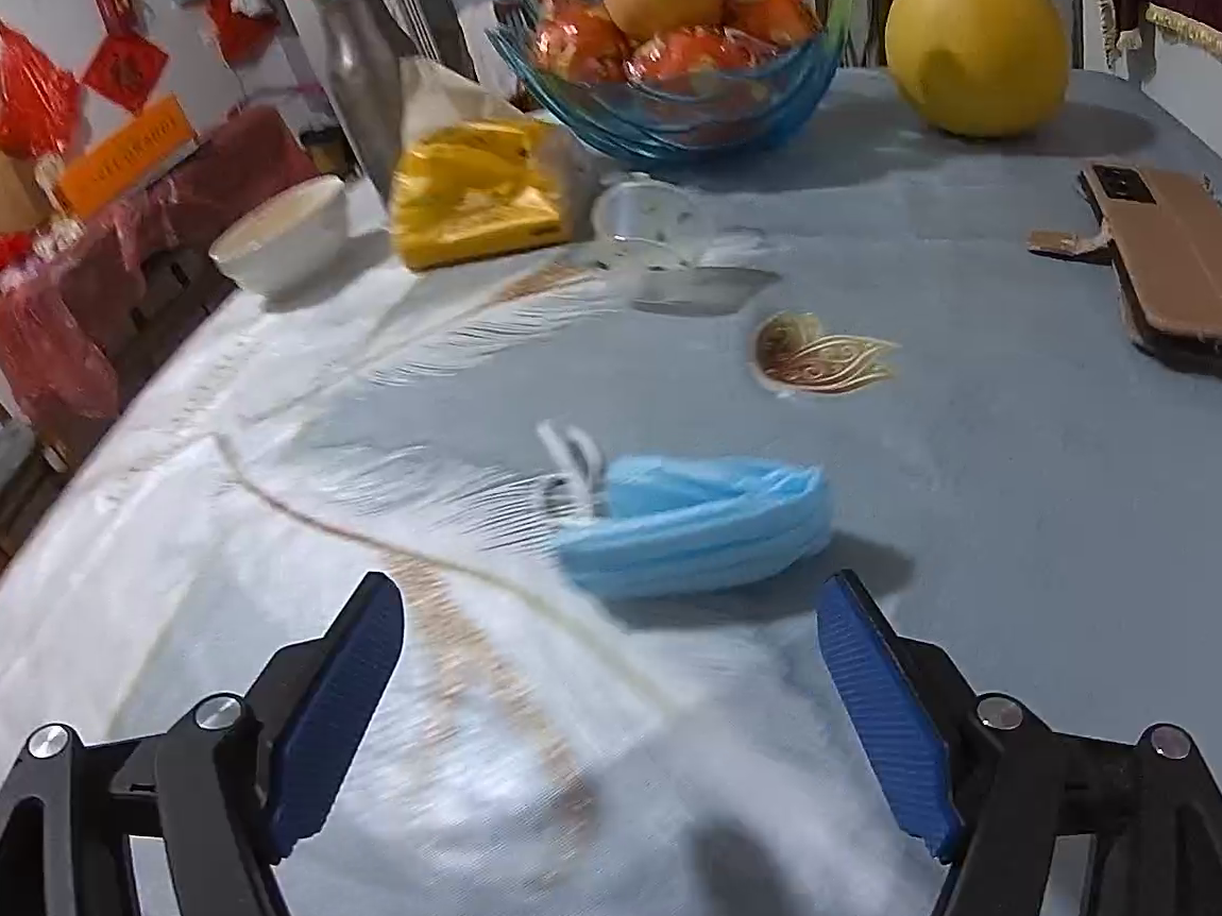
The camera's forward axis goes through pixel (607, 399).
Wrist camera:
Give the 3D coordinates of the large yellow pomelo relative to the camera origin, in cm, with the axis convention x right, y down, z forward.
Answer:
20.1, -20.6, 28.0
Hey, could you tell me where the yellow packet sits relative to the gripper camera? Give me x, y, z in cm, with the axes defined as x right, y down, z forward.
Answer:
-8.2, -12.9, 36.7
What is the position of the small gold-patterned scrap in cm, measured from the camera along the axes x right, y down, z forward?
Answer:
7.4, -2.0, 23.3
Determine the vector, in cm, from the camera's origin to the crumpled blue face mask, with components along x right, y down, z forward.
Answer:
1.8, 2.7, 15.0
